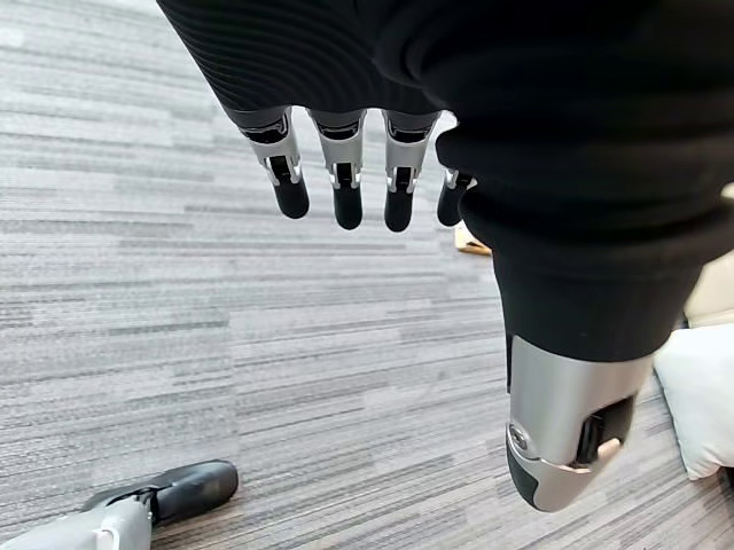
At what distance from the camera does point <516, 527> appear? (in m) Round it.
0.72 meters.

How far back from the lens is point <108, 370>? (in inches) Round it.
Point <108, 370> sits about 20 inches away.

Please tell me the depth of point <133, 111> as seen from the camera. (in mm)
It's 644 millimeters away.

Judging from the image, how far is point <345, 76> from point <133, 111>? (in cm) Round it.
Approximately 77 centimeters.

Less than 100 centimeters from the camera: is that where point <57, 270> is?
Yes.

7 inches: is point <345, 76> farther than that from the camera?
No.

